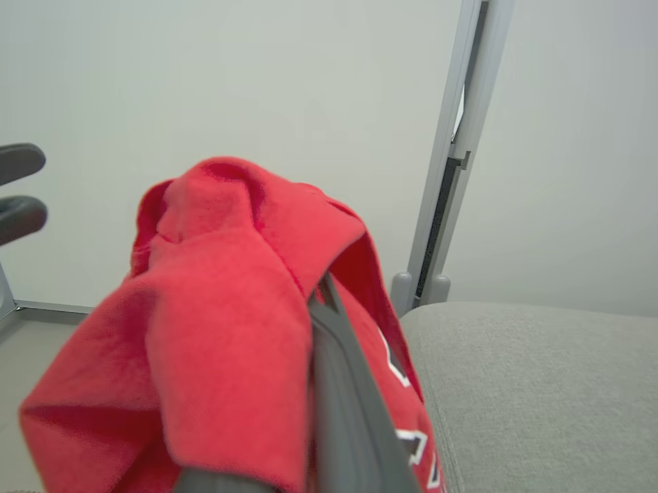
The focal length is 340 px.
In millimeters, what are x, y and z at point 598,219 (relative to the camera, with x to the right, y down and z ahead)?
(519, -51, 679)

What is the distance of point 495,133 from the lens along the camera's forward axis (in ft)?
1.992

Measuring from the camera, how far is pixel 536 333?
1.310 feet

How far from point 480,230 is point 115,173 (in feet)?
2.397

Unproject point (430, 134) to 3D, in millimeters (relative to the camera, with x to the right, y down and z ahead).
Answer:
(178, -198, 608)

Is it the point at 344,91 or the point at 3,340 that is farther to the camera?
the point at 3,340

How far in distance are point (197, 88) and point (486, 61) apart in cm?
48.6

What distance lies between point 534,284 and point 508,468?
580 millimetres

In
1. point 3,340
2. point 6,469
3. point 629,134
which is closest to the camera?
point 6,469

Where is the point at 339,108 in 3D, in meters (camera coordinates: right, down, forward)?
(0.017, -0.239, 0.586)

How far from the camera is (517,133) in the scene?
0.606m

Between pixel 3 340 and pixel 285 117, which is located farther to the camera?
pixel 3 340

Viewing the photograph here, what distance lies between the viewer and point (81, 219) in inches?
26.40

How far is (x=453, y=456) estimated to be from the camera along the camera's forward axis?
0.276 m

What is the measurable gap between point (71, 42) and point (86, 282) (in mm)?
503

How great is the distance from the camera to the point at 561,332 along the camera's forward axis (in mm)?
403

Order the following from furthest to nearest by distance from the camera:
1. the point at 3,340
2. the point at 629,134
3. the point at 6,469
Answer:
the point at 3,340 > the point at 629,134 > the point at 6,469

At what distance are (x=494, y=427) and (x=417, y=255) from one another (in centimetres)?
45.3

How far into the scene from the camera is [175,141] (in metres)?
0.605

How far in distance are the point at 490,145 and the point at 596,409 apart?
45.4 cm

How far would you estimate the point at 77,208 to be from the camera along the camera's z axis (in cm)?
65.9

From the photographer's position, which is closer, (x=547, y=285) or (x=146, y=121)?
(x=146, y=121)

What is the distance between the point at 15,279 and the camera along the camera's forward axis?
73.7cm
